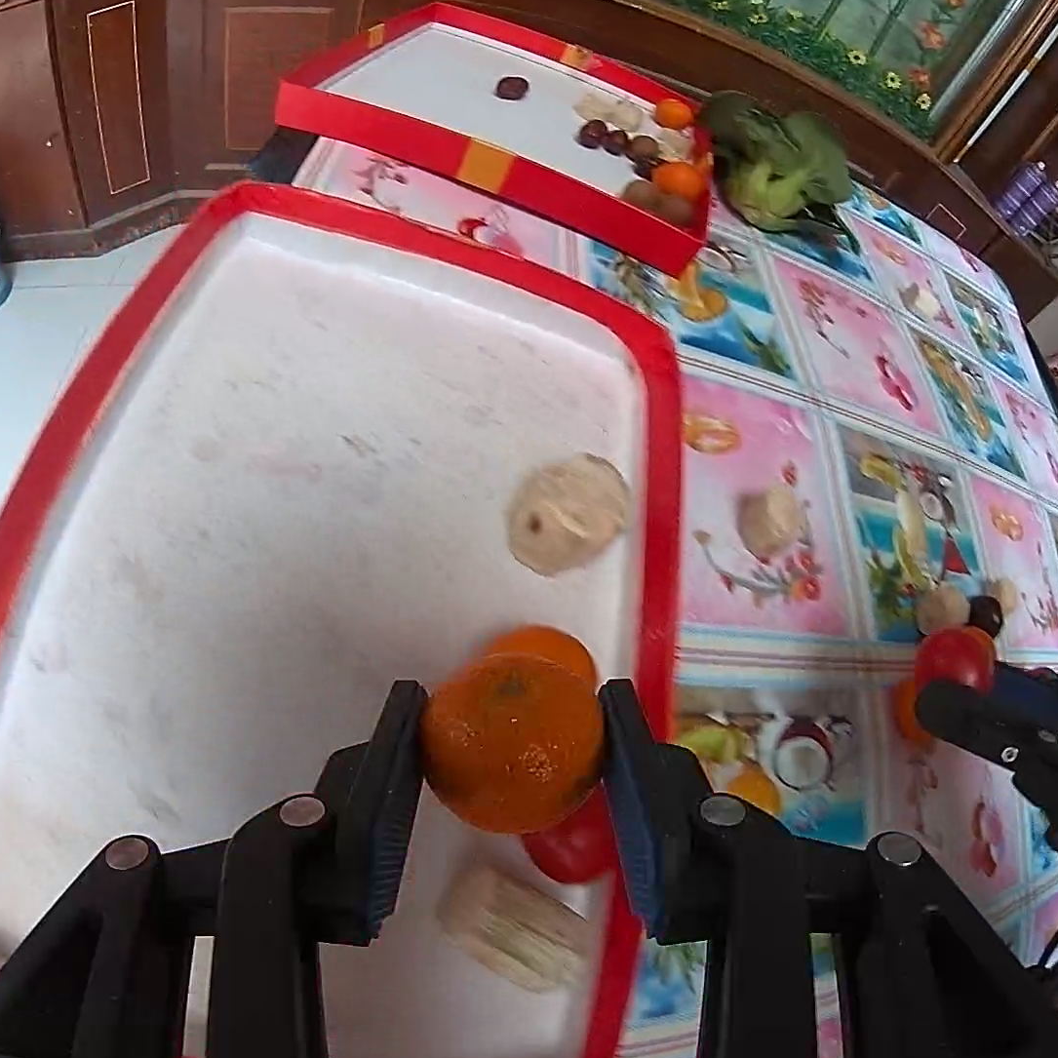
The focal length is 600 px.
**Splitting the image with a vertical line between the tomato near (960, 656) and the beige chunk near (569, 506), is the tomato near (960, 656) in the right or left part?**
right

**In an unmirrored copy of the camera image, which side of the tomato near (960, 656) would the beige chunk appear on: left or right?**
left

